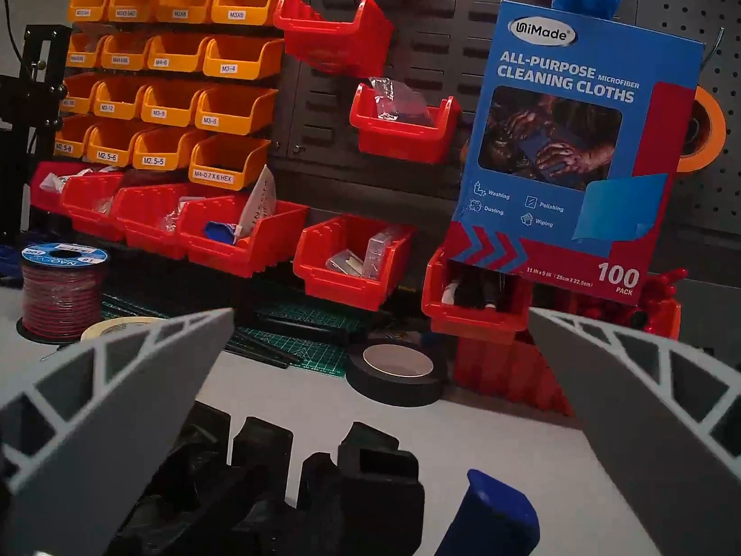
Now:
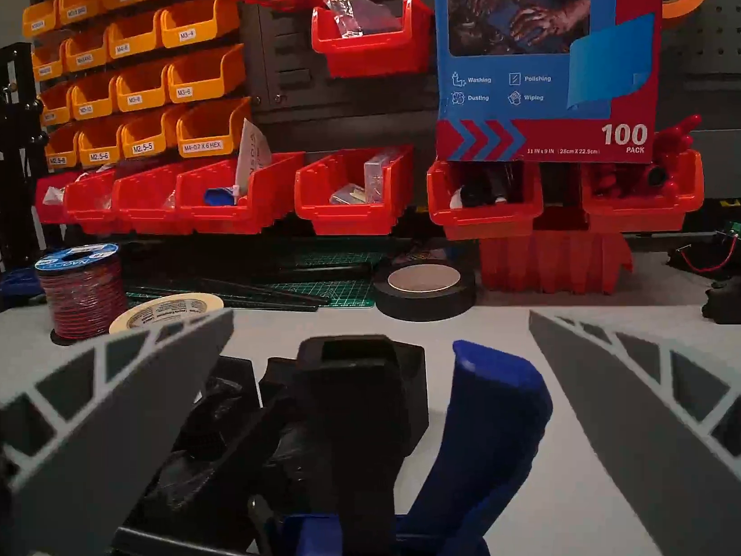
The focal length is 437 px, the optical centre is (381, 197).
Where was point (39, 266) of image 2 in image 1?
[26, 255]
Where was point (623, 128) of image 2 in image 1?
[618, 269]
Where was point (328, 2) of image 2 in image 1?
[373, 81]
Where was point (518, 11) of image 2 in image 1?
[548, 144]
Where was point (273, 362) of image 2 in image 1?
[250, 421]
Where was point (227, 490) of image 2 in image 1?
[196, 544]
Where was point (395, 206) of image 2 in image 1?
[389, 286]
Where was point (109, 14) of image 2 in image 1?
[157, 25]
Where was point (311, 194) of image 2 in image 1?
[311, 254]
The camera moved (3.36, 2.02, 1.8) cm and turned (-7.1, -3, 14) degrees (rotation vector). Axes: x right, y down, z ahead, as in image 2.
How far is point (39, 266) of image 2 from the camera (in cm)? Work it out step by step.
Match in image 1: (26, 255)
Lens distortion: too large to triangulate
Depth ~ 42.4 cm
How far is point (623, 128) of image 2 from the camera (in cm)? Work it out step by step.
Match in image 1: (618, 269)
Lens distortion: too large to triangulate
Depth ~ 34.2 cm
